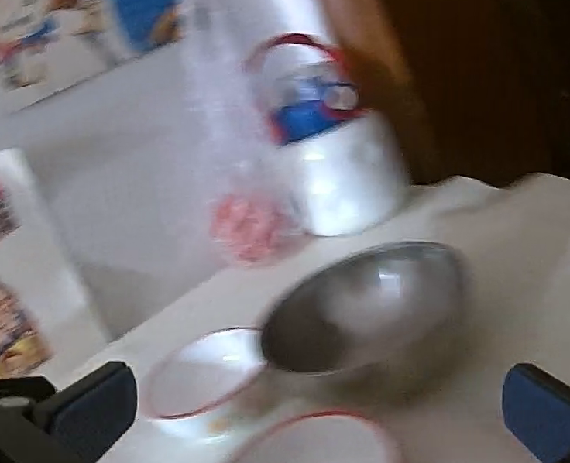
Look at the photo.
How far from the camera would you say the white bowl seen at (209, 377) is?
A) 24.4 in B) 15.1 in
B
What's the depth of the steel bowl seen at (364, 319) in this frame?
A) 8.2 in B) 2.9 in C) 4.9 in D) 13.9 in
D
the depth at the point at (375, 324)?
A) 20.3 in B) 13.7 in
B
